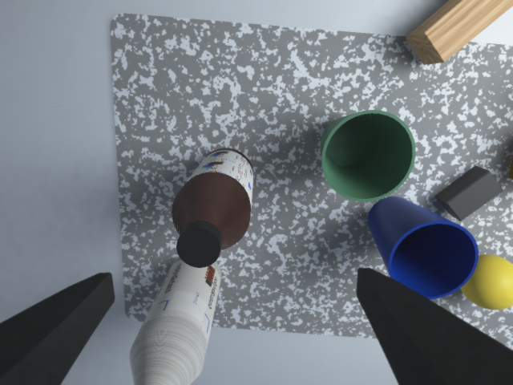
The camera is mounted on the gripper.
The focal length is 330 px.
**How much reach is still needed along the approach axis to get level with the cup seen at 367,155? Measure in inches.**
Roughly 10.5 in.

**Compute the distance from the fingertips to the block seen at 454,27. Measure in inches.**
The block seen at 454,27 is 13.0 in away.

**State whether the cup seen at 423,251 appears left or right of the gripper.**
Should be right.

**How far is the ball seen at 490,283 from the fingertips, broken down into sideways, up-down and forward-back? Measure in inches.**
Looks like 11.1 in to the right, 5.0 in down and 8.6 in forward.

**Seen from my wrist camera, is the cup seen at 367,155 above or below my line, and how far? Measure in inches.**
Target offset 0.6 in up.

**Is the target, the cup seen at 367,155, left or right of where the fingers are?**
For the cup seen at 367,155, it's right.

**which closer to fingertip, the bottle seen at 213,207 or the bottle seen at 176,327**
The bottle seen at 213,207 is nearer.

